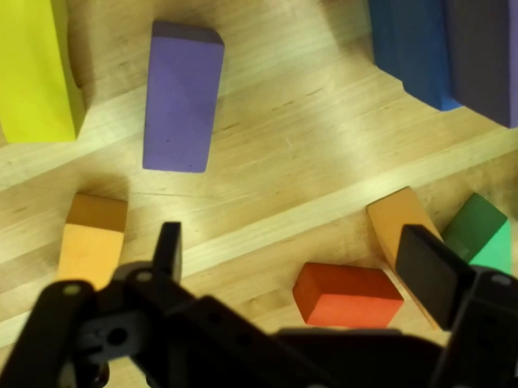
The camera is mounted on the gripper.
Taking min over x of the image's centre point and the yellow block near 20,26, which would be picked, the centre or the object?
the object
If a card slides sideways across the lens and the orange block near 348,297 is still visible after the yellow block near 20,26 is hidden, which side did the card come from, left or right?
left
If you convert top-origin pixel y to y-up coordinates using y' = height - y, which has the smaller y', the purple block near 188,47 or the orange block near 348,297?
the orange block
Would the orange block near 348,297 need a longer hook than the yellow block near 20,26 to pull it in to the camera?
yes
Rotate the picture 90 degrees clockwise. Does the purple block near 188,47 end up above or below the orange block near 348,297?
above
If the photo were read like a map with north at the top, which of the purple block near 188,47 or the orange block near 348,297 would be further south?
the orange block
